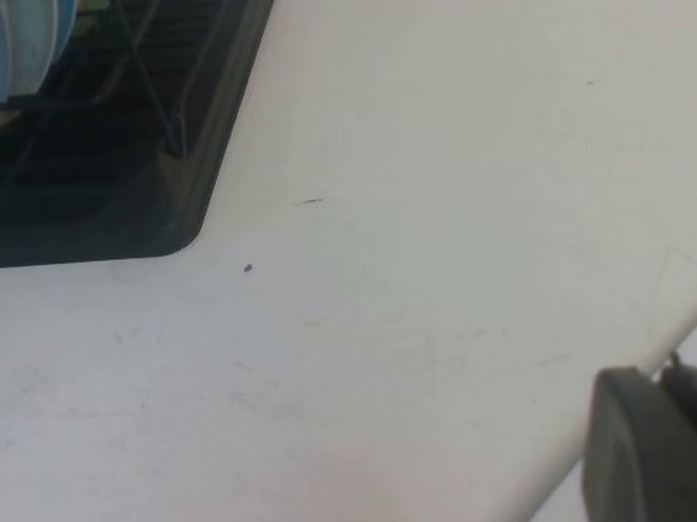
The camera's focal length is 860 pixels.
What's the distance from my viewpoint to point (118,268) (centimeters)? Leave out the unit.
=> 35.7
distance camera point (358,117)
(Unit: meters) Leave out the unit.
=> 0.414
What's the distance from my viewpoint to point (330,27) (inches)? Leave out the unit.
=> 19.0
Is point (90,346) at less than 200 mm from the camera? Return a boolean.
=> false
